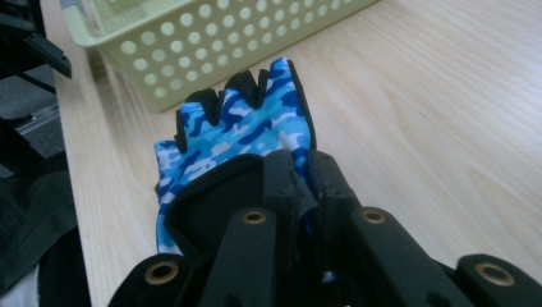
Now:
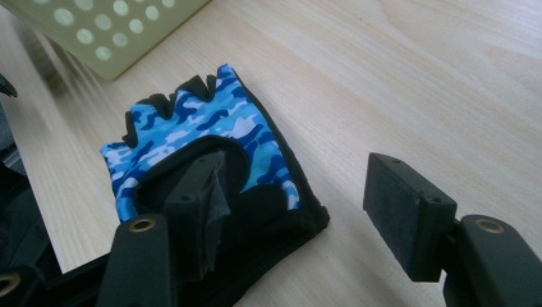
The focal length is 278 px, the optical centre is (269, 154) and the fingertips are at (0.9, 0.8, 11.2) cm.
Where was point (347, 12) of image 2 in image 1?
[366, 106]
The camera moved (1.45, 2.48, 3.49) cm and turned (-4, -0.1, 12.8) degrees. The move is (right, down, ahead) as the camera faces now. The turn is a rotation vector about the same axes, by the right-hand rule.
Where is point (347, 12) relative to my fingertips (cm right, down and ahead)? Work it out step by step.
Same point in image 1: (366, 106)
Lens distortion: small
With the camera's turn undone = (366, 106) rotated by (4, 0.1, -12.8) degrees = (353, 65)
Shift in y = 65 − 12 = 53 px
Pixels from centre = 65 − 154 = -89 px
Depth = (focal length × move down − pixels from centre × move ahead) / shift = (278 × 2.48 − (-89) × 3.49) / 53 = (689.44 − (-310.61)) / 53 = 1000.05 / 53 = 18.9 cm
Right of the camera = (x − centre x) × depth / focal length = (347 − 269) × 18.9 / 278 = 5.3 cm
Down from the camera = (y − centre y) × depth / focal length = (12 − 154) × 18.9 / 278 = -9.7 cm
Offset = (right, down, depth) − fingertips = (5.3, -9.7, 18.9) − (0.9, 0.8, 11.2) = (4.4, -10.5, 7.7) cm
Between the fingers? no
